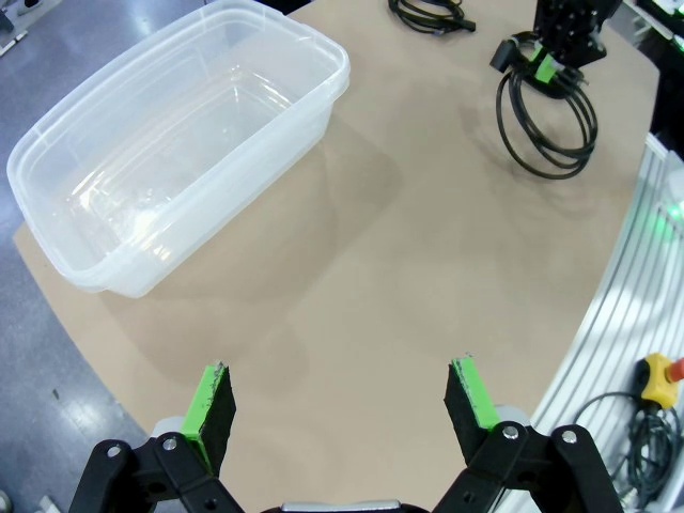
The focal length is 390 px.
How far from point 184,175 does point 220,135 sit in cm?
6.6

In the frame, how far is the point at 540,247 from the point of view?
419 millimetres

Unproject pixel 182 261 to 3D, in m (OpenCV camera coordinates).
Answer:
(-0.160, -0.002, 0.368)

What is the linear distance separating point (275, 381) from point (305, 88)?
31.6cm

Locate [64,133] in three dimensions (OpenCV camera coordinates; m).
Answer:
(-0.296, -0.139, 0.322)

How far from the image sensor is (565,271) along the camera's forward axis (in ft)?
1.349

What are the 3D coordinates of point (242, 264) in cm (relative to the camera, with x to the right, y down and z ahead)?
(-10.0, 0.1, 38.0)

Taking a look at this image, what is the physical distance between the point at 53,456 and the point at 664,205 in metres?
1.985

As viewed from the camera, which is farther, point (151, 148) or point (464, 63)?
point (464, 63)

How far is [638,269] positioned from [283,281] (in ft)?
2.195

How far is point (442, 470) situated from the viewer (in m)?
0.326

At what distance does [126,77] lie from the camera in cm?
34.6

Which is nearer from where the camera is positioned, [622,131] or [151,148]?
[151,148]

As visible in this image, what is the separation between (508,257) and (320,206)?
218 mm

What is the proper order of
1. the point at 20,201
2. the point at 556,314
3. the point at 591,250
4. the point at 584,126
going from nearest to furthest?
the point at 20,201 → the point at 556,314 → the point at 591,250 → the point at 584,126

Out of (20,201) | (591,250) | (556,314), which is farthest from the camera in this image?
(591,250)

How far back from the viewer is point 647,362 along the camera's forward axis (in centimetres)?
49.7

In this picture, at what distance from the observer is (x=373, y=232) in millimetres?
405

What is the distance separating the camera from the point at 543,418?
490mm

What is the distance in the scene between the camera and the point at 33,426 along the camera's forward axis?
101.7 cm

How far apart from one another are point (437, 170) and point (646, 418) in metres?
0.548

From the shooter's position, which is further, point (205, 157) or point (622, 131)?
point (622, 131)

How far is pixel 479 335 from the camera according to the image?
376 mm
